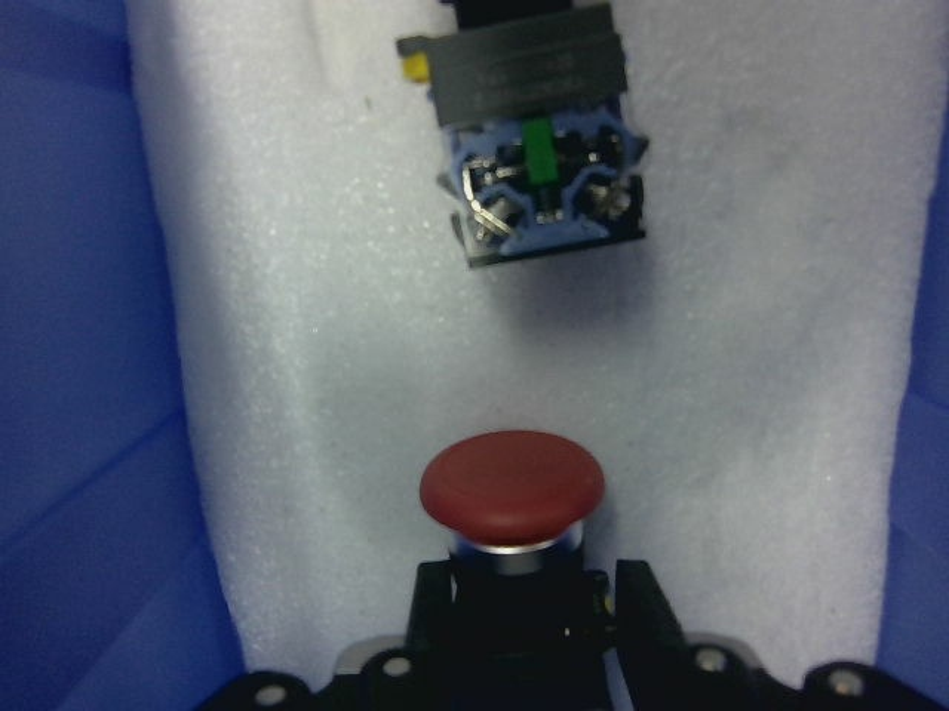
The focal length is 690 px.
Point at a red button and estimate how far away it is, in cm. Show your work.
Location: (501, 488)
Endpoints: (421, 488), (604, 488)
Apparent size = 604 - 421 = 183 px
Physical size ≈ 3.8 cm
Depth = focal length · physical size / apparent size = 690 · 3.8 / 183 = 14.3 cm
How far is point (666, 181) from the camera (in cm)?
15.0
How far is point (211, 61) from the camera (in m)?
0.14
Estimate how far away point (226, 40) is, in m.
0.14
